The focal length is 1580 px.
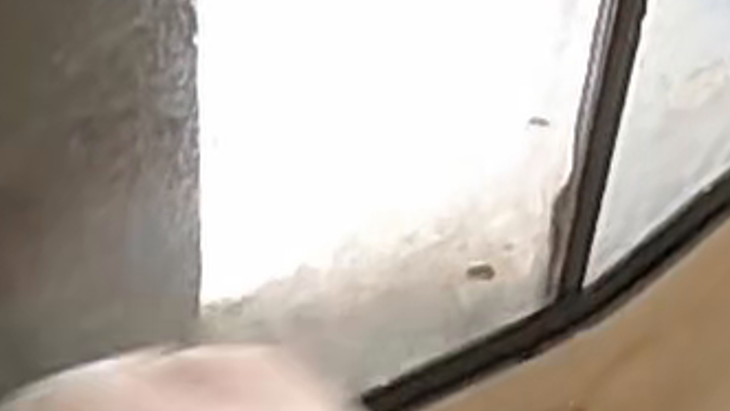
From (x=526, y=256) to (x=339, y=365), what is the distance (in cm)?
8.9

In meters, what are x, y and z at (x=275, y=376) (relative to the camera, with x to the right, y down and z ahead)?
(-0.029, 0.055, 0.508)

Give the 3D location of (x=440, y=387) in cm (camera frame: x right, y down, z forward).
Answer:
(3.2, 7.7, 66.5)

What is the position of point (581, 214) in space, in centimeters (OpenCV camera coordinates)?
(8.3, 0.3, 60.5)

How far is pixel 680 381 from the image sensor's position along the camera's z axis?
770mm

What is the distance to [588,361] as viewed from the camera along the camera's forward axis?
77.6 cm

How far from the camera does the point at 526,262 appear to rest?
640 mm

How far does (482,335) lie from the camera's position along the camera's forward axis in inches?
26.09

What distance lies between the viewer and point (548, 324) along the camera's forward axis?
67.2 cm

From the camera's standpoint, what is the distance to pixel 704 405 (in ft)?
2.52

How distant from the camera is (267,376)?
0.51 m

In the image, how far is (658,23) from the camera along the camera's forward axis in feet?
2.96

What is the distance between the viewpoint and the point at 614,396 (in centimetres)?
77.1
